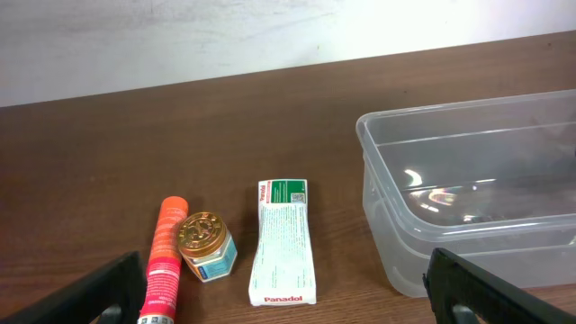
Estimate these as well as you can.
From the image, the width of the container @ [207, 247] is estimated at 4.0 centimeters.
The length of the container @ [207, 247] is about 5.9 centimeters.
